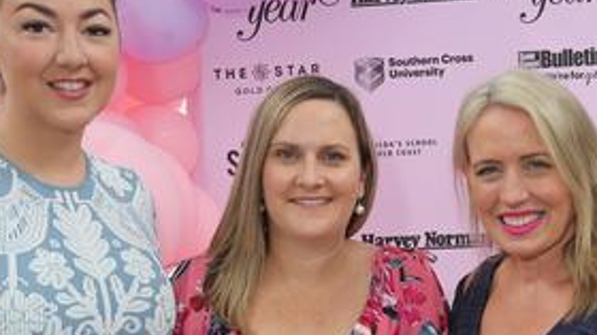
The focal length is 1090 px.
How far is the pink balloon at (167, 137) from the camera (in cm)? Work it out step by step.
Endpoints: (128, 112), (197, 165)
True span ~ 22.9 cm
Apparent span = sqrt((197 - 128)**2 + (165 - 112)**2) = 87 px
Depth = focal length * true span / apparent span = 1090 * 22.9 / 87 = 286.9 cm
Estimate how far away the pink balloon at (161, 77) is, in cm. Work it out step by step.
Endpoints: (123, 80), (200, 75)
True span ~ 20.1 cm
Apparent span = sqrt((200 - 123)**2 + (80 - 75)**2) = 77 px
Depth = focal length * true span / apparent span = 1090 * 20.1 / 77 = 284.5 cm
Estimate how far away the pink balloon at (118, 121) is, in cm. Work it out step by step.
Endpoints: (93, 122), (141, 133)
True span ~ 12.1 cm
Apparent span = sqrt((141 - 93)**2 + (133 - 122)**2) = 49 px
Depth = focal length * true span / apparent span = 1090 * 12.1 / 49 = 269.2 cm
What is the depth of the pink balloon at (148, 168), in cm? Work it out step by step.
Endpoints: (101, 115), (193, 245)
True span ~ 33.2 cm
Apparent span = sqrt((193 - 101)**2 + (245 - 115)**2) = 159 px
Depth = focal length * true span / apparent span = 1090 * 33.2 / 159 = 227.6 cm
